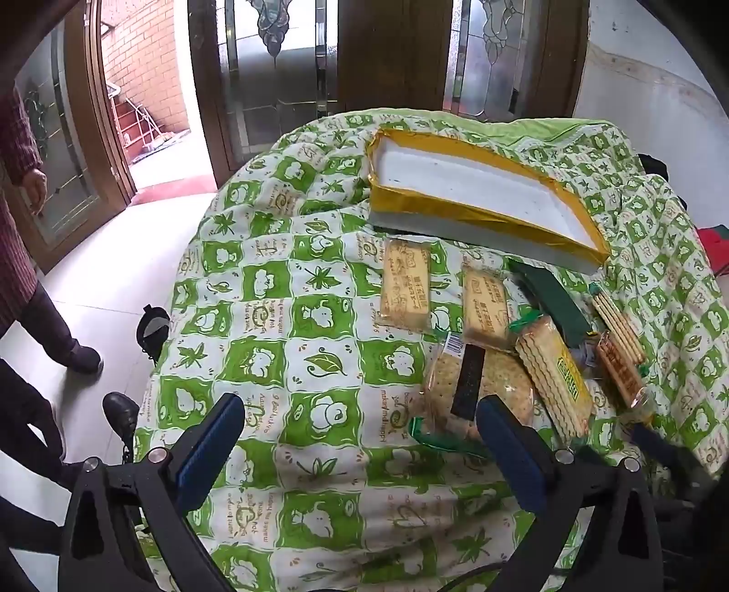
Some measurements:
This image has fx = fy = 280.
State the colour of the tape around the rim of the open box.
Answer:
The tape around the rim is golden yellow.
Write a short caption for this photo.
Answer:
Packaged snacks and an open box laid out indoors
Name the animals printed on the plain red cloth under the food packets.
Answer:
The cloth is green and white, not plain red.
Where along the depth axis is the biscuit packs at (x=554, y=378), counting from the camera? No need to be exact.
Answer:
approximately 0.14 m
